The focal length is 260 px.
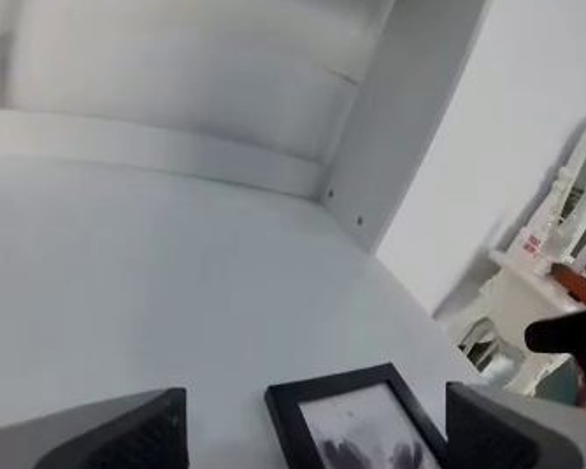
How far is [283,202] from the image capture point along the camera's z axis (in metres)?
0.52

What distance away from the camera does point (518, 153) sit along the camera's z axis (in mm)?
696

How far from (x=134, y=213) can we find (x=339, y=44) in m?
0.49

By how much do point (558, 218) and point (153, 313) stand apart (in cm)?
128.2

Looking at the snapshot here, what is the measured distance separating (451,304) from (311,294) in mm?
1014

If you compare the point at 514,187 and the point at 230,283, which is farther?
the point at 514,187

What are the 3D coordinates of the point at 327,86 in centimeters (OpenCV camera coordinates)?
(6.7, -31.0, 52.1)

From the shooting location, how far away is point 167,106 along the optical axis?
0.46 meters

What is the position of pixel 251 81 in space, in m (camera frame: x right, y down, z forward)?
(-0.081, -0.294, 0.480)

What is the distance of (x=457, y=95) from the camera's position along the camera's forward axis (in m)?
0.33

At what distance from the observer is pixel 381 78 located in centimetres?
46.6

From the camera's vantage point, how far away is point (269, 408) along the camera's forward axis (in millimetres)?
146

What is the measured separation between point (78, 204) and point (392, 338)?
39.9 centimetres

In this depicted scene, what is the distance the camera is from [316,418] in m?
0.14

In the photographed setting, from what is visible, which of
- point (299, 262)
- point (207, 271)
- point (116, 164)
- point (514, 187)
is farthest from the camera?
point (514, 187)

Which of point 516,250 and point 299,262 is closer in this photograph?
point 299,262

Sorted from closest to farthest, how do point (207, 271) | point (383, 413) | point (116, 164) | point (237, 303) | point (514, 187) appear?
point (383, 413)
point (237, 303)
point (207, 271)
point (116, 164)
point (514, 187)

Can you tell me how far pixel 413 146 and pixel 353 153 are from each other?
159 millimetres

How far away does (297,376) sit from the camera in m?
0.18

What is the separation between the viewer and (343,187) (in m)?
0.54

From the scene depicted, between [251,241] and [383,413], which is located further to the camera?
[251,241]

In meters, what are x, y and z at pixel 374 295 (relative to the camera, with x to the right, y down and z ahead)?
(0.101, 0.076, 0.312)

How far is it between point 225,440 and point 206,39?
56.9 cm
